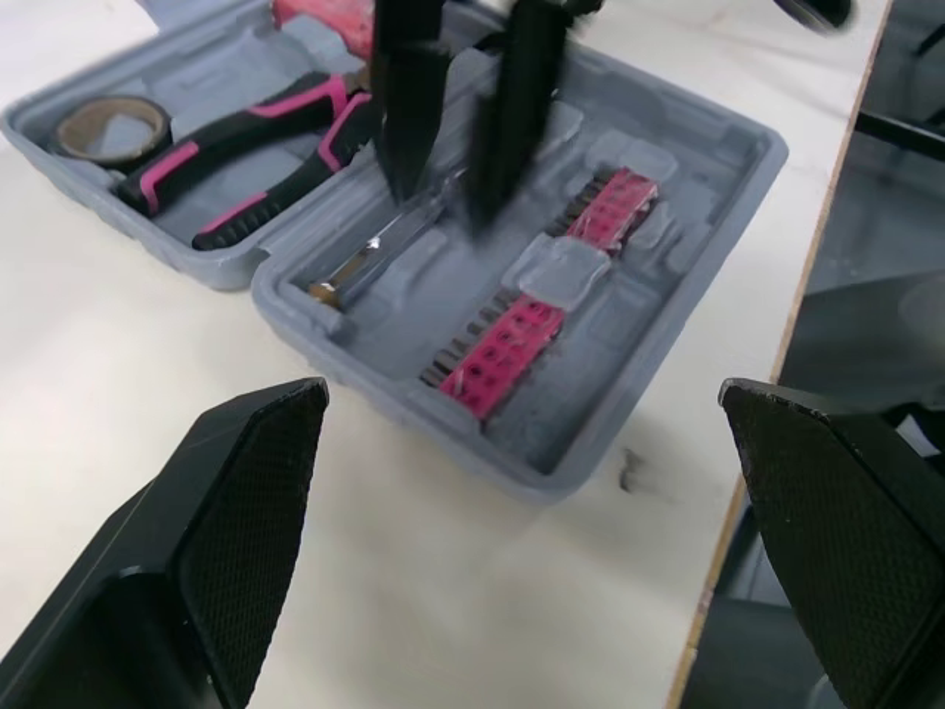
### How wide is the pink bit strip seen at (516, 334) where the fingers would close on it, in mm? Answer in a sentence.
Side to side, the width of the pink bit strip seen at (516, 334) is about 17 millimetres.

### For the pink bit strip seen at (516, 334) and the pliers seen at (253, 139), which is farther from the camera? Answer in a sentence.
Between the pink bit strip seen at (516, 334) and the pliers seen at (253, 139), the more distant from the lens is the pliers.

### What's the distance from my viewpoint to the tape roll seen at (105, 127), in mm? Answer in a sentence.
From where the picture was taken, the tape roll seen at (105, 127) is about 227 millimetres away.

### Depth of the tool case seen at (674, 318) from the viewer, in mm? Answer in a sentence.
The camera is separated from the tool case seen at (674, 318) by 191 millimetres.

